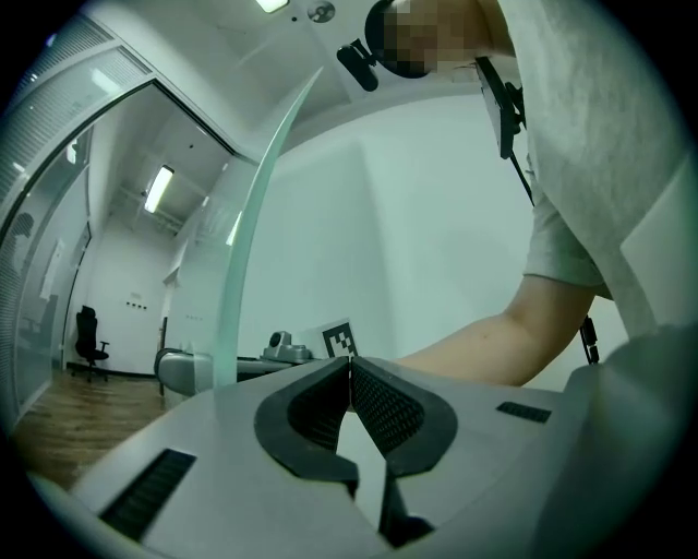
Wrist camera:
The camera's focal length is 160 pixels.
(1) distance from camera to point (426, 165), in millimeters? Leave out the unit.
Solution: 586
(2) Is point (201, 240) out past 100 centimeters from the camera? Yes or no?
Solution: No.
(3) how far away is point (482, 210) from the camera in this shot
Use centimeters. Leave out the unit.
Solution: 45.5
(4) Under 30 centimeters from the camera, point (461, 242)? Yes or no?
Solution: No.
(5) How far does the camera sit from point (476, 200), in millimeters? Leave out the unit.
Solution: 471
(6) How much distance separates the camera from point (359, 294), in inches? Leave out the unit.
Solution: 21.1
